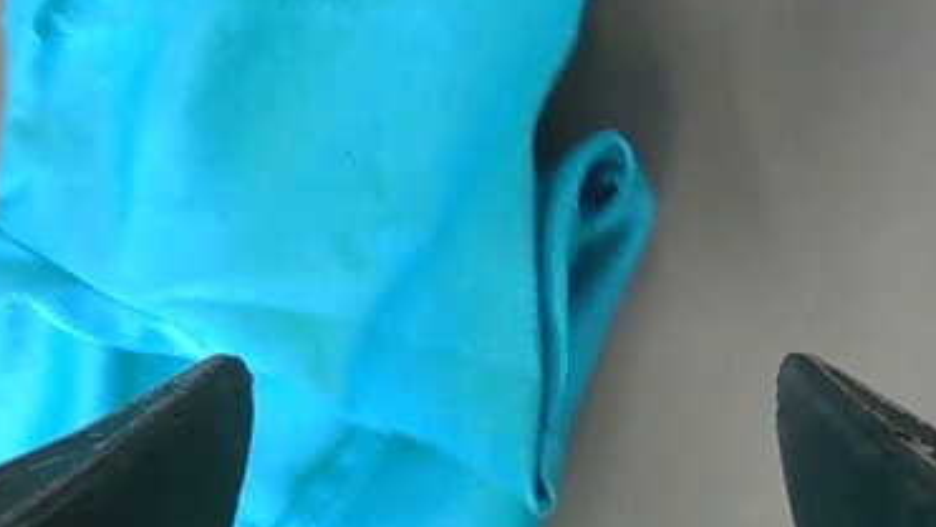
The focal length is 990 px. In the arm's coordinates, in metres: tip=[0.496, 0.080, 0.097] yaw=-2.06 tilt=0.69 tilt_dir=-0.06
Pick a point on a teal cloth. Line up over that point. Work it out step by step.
Teal cloth: at (266, 162)
Where the gripper would land: (620, 259)
Offset right in the picture ≈ -0.080 m
Offset up in the picture ≈ 0.018 m
Picture right, in the arm's axes = (cos(yaw), sin(yaw)) = (cos(-2.06), sin(-2.06)) = (-0.470, -0.883)
Picture up, in the arm's axes = (-sin(yaw), cos(yaw)) = (0.883, -0.470)
Move = offset right × picture right + offset up × picture up = -0.080 × (-0.470, -0.883) + 0.018 × (0.883, -0.470) = (0.053, 0.062) m
Target = tip + move = (0.496, 0.080) + (0.053, 0.062) = (0.549, 0.142) m
Distance to move = √(0.053² + 0.062²) = 0.082 m
Lined up before the move (within 0.02 m)? 0.082 ≥ 0.02, so no
